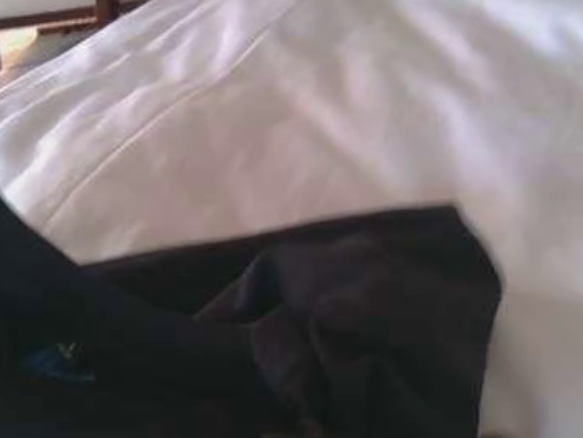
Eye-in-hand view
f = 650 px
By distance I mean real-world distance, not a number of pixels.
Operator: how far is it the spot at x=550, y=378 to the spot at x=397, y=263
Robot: 0.077 m.
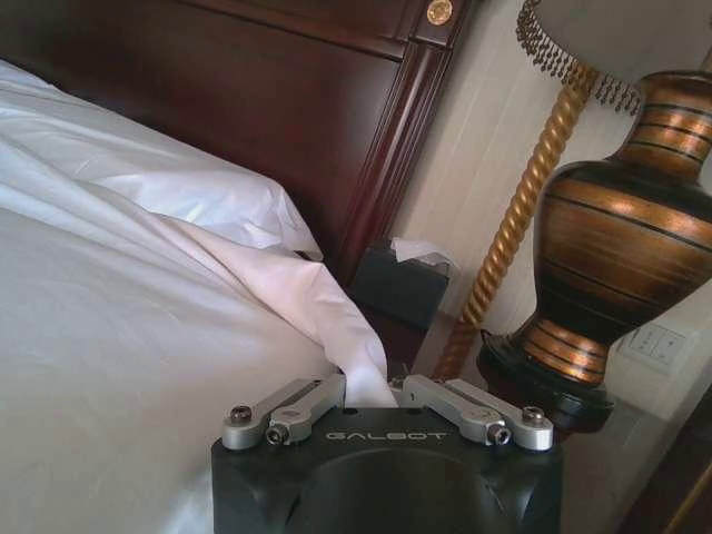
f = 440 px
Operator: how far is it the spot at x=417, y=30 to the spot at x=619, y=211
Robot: 0.499 m.
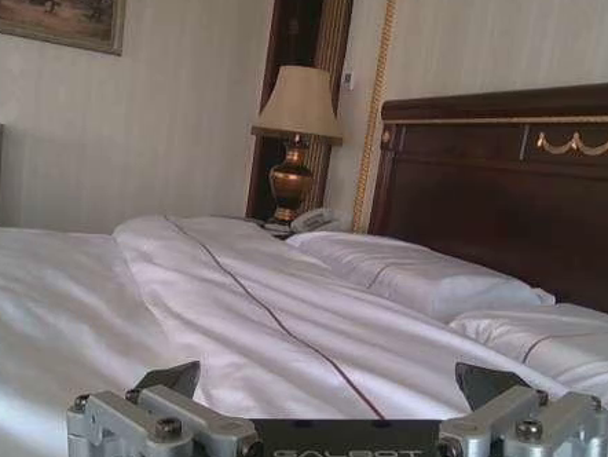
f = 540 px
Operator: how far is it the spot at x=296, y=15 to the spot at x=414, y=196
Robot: 2.104 m.
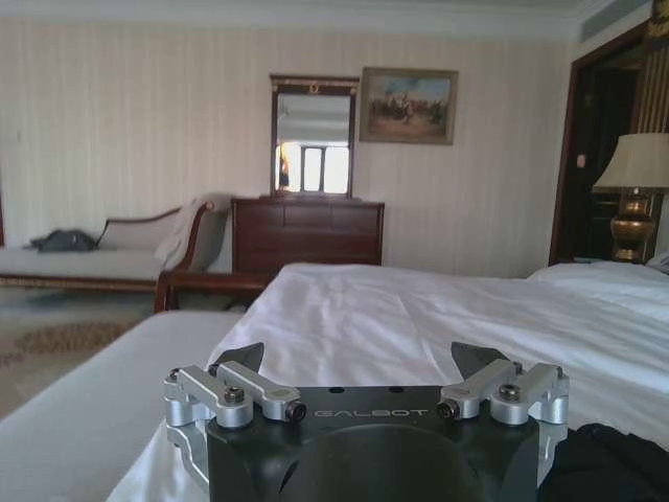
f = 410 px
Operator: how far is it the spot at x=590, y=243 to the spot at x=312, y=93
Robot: 2.602 m.
